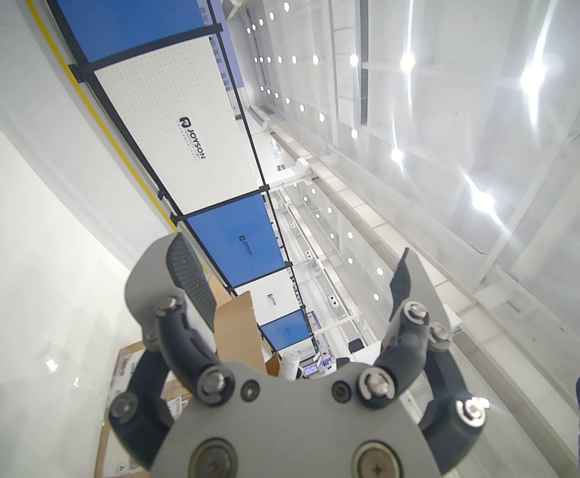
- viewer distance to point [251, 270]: 3333 mm
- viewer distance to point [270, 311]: 4022 mm
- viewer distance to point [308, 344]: 5315 mm
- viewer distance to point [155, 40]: 1550 mm
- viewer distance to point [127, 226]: 1604 mm
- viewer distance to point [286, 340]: 4821 mm
